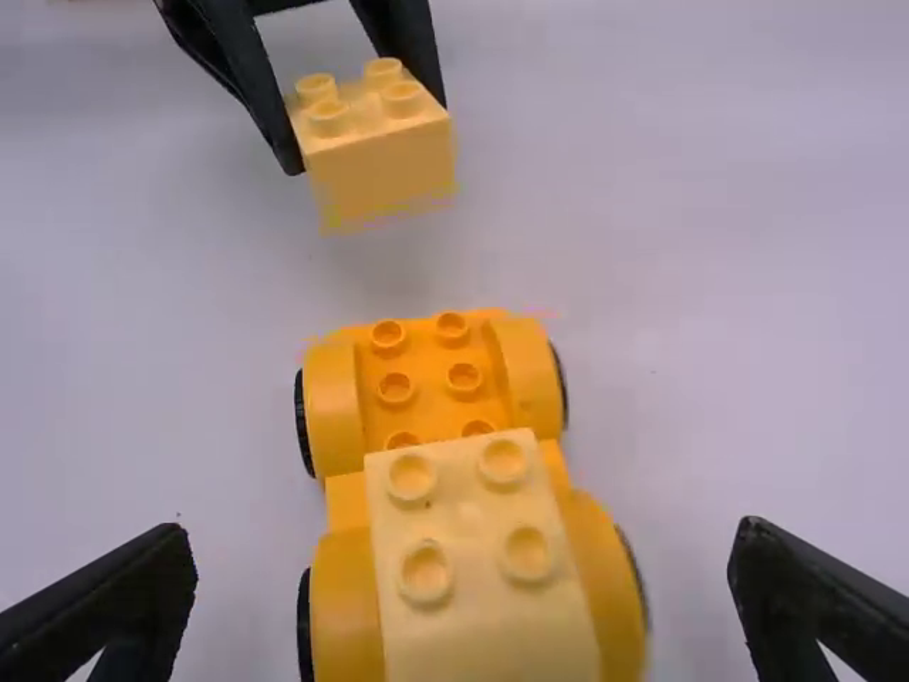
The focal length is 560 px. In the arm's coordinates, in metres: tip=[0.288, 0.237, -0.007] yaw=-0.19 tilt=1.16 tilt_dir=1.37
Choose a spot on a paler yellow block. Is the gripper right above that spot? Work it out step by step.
Paler yellow block: at (374, 135)
Spot straight below the gripper: (460, 551)
Offset right in the image ≈ -0.018 m
Offset up in the image ≈ 0.071 m
Image right, in the arm's axes = (cos(yaw), sin(yaw)) = (cos(-0.19), sin(-0.19)) = (0.982, -0.189)
Image up, in the arm's axes = (-sin(yaw), cos(yaw)) = (0.189, 0.982)
Move = offset right × image right + offset up × image up = -0.018 × (0.982, -0.189) + 0.071 × (0.189, 0.982) = (-0.004, 0.073) m
New position = tip + move = (0.288, 0.237) + (-0.004, 0.073) = (0.284, 0.310) m
Length of the move = √((-0.004)² + 0.073²) = 0.073 m
Lined up (within 0.02 m)? 0.073 ≥ 0.02, so no
